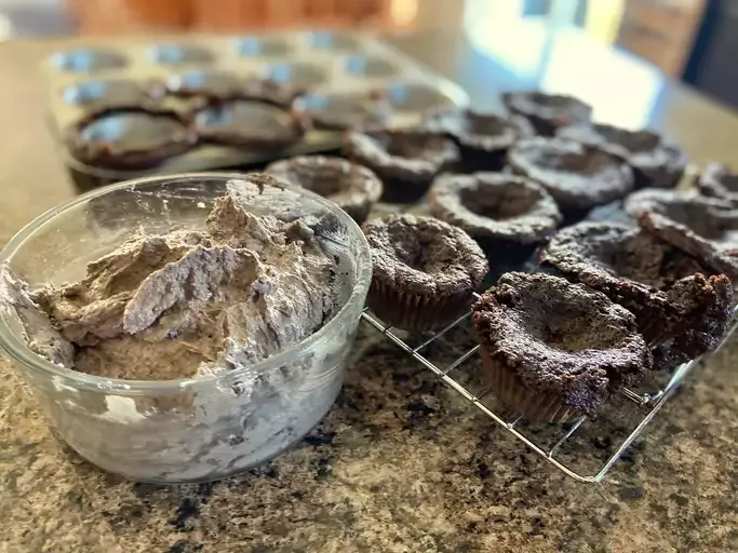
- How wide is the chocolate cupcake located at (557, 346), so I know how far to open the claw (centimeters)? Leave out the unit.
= 8.5
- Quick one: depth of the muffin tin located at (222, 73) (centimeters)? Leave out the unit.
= 85.9
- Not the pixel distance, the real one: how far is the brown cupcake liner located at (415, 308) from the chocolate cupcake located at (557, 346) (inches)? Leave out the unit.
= 2.9
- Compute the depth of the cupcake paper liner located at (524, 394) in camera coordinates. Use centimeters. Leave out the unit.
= 49.7
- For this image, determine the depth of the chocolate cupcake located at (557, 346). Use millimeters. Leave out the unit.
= 520
